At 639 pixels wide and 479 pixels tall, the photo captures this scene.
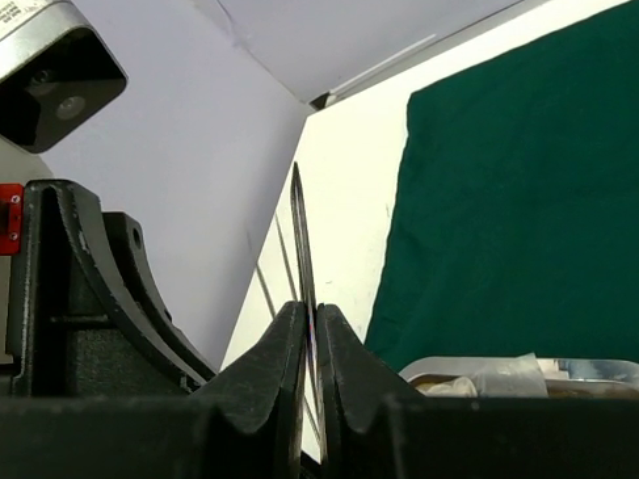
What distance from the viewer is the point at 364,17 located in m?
0.592

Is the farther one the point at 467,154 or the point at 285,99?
the point at 285,99

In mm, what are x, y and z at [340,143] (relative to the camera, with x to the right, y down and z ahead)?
(24, -111, 603)

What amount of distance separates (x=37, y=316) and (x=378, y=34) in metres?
0.563

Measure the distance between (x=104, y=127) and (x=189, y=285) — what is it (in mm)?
193

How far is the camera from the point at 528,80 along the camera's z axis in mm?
420

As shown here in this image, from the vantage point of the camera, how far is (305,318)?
0.135 metres

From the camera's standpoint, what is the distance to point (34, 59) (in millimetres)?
145

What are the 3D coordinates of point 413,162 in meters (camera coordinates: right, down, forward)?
(0.085, -0.070, 0.470)

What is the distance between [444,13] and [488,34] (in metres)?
0.086

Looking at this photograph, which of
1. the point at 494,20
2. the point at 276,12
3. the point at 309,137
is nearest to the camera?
the point at 494,20

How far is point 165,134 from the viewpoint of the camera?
587 mm

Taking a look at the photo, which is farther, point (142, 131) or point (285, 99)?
point (285, 99)

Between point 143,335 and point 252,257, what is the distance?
0.508 metres

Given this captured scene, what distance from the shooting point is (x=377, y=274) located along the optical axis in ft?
1.467

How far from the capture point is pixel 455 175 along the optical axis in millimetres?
426

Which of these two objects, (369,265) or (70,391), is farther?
(369,265)

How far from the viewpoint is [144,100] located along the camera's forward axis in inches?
22.61

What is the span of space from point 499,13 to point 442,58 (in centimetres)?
7.0

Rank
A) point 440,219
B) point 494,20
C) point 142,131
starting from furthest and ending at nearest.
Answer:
point 142,131, point 494,20, point 440,219

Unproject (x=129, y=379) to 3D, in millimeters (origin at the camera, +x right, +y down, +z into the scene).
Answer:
(-53, 39, 142)

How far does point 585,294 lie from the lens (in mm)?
303

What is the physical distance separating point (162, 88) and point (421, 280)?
1.254 feet
